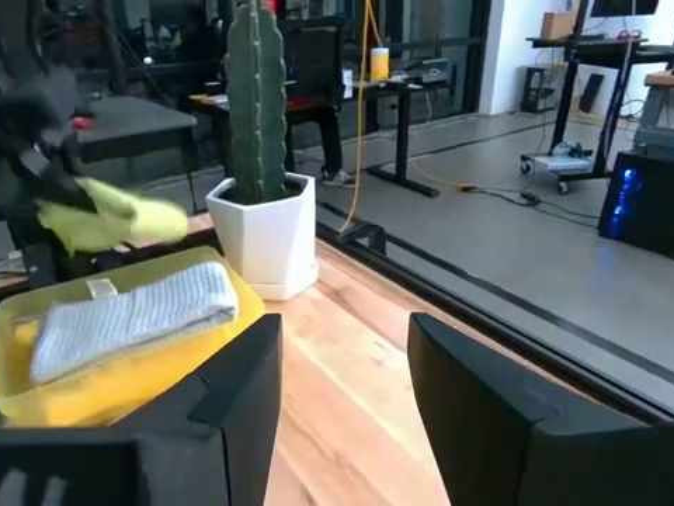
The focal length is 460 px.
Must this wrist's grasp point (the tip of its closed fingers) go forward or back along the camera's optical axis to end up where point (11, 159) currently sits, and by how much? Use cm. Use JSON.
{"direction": "forward", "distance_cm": 24.3}

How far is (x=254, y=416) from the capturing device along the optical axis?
0.072m

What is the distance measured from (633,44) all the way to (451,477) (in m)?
3.475

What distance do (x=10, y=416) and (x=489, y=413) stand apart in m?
0.430

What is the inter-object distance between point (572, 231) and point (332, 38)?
1769 mm

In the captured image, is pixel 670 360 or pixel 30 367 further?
pixel 670 360

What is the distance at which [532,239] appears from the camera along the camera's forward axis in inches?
104.91

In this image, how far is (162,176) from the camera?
137.00 inches

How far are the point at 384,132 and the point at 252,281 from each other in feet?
14.589

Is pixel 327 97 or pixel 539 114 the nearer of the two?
pixel 327 97

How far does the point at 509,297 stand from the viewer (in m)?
2.130

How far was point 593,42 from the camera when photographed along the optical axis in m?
2.912

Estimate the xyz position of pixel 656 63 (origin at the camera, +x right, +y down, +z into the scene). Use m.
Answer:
(2.052, -1.218, 3.058)

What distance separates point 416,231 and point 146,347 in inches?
96.30

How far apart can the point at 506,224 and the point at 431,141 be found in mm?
2029

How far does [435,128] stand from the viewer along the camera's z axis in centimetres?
507.5

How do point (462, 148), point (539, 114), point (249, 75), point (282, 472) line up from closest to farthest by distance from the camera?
point (282, 472), point (249, 75), point (462, 148), point (539, 114)

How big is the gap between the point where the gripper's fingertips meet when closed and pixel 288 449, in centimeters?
33.2

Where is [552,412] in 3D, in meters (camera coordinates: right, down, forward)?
(0.029, 0.022, 0.064)

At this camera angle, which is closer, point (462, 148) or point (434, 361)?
point (434, 361)

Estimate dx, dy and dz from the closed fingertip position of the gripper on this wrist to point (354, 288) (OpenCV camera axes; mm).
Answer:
(20, 31, 531)

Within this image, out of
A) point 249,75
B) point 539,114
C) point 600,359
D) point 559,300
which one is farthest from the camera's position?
point 539,114

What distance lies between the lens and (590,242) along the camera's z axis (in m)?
2.628

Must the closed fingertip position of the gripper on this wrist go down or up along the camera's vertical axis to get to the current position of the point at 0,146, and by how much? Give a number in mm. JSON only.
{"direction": "up", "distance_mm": 106}

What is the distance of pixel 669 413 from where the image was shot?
438 millimetres

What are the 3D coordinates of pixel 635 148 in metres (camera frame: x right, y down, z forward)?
(1.608, -0.566, 2.559)

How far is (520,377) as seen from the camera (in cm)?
7.5
